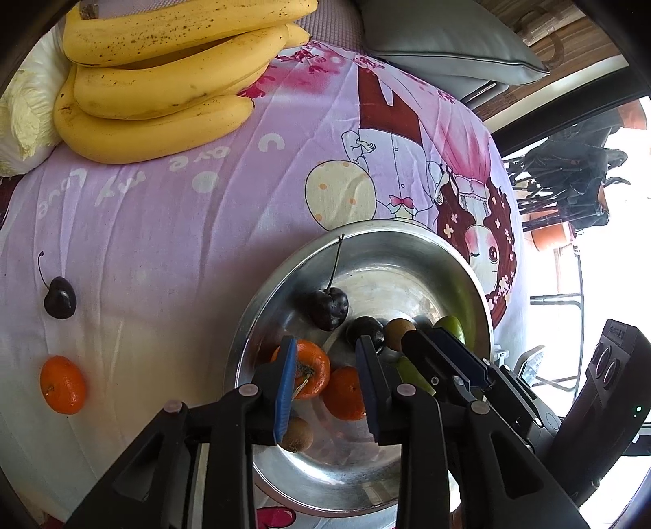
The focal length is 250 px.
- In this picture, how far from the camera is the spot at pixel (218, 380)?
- 14 centimeters
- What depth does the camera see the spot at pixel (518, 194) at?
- 88 centimeters
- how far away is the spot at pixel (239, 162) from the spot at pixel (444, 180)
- 21 centimeters
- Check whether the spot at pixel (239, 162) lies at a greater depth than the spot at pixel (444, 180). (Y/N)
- N
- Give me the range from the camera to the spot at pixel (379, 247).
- 17 centimeters
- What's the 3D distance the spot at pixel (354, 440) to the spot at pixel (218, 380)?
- 12 centimeters
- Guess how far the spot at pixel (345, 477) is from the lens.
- 16 centimeters
